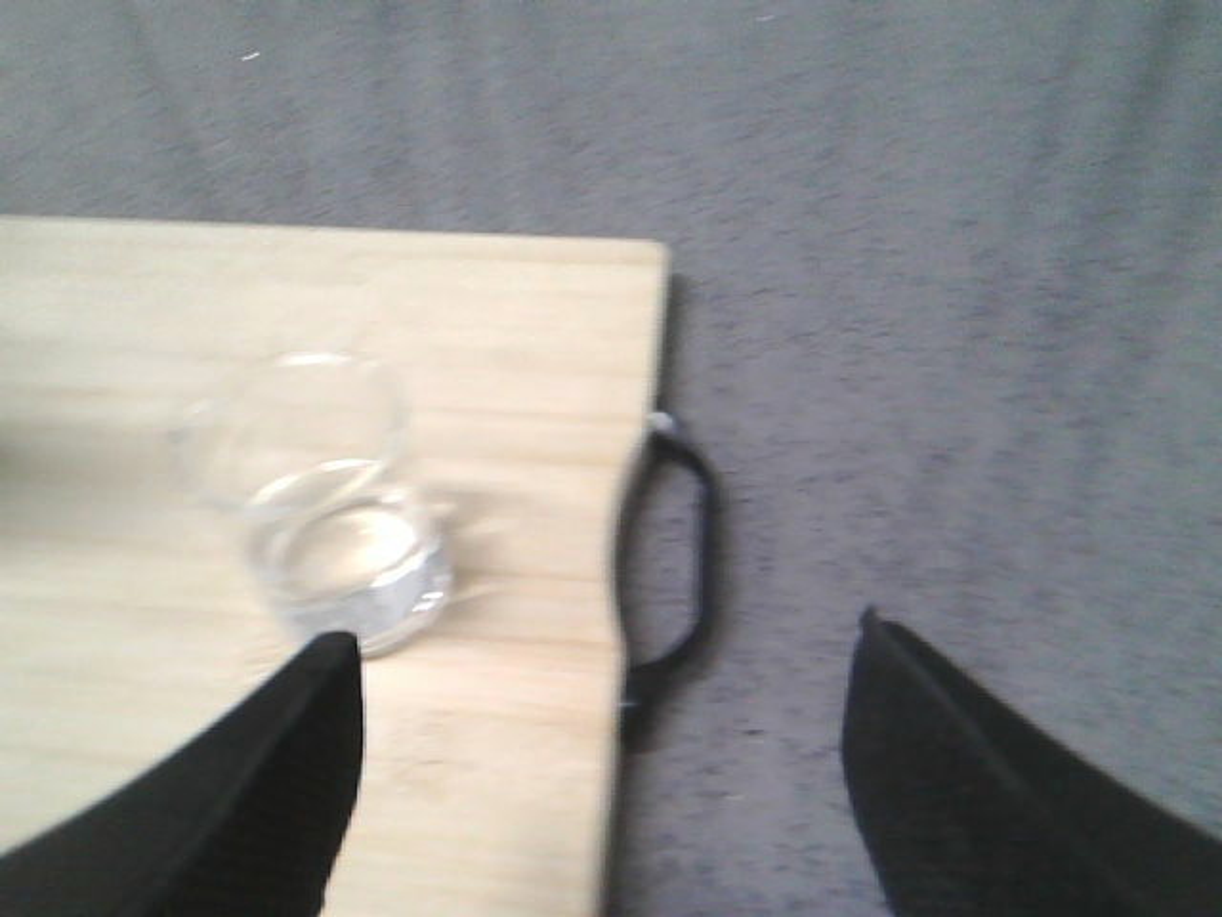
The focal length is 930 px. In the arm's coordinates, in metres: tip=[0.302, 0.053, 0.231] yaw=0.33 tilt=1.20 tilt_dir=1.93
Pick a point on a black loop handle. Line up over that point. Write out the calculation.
Black loop handle: at (676, 554)
Where the gripper would land: below the picture
Offset right in the picture ≈ 0.009 m
Offset up in the picture ≈ 0.111 m
Picture right, in the arm's axes = (cos(yaw), sin(yaw)) = (cos(0.33), sin(0.33)) = (0.946, 0.324)
Picture up, in the arm's axes = (-sin(yaw), cos(yaw)) = (-0.324, 0.946)
Move = offset right × picture right + offset up × picture up = 0.009 × (0.946, 0.324) + 0.111 × (-0.324, 0.946) = (-0.027, 0.108) m
Target = tip + move = (0.302, 0.053) + (-0.027, 0.108) = (0.275, 0.161) m
Length of the move = √((-0.027)² + 0.108²) = 0.111 m
Lined up before moving (within 0.02 m)? 0.111 ≥ 0.02, so no
